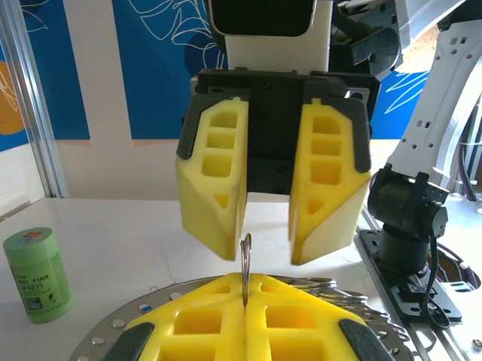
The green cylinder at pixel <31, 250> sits 33 centimeters from the gripper's fingertips.
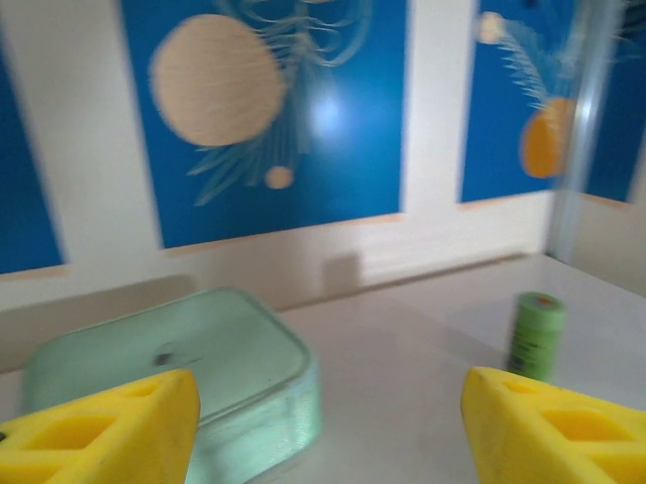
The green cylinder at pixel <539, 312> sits 42 centimeters from the gripper's fingertips.
